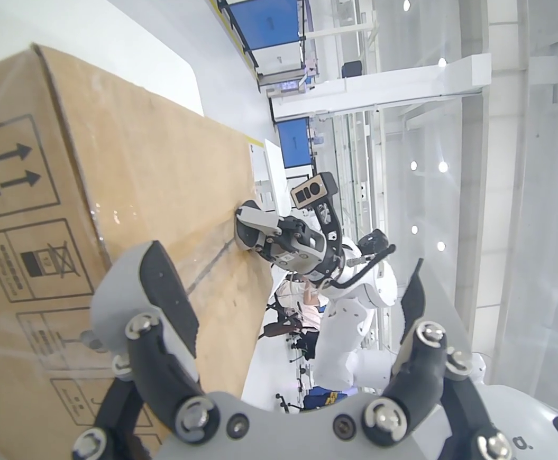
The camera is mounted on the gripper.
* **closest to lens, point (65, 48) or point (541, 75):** point (65, 48)
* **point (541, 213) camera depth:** 3.54 m
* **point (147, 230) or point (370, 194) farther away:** point (370, 194)
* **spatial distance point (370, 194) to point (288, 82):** 3.09 m
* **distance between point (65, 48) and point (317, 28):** 6.10 m
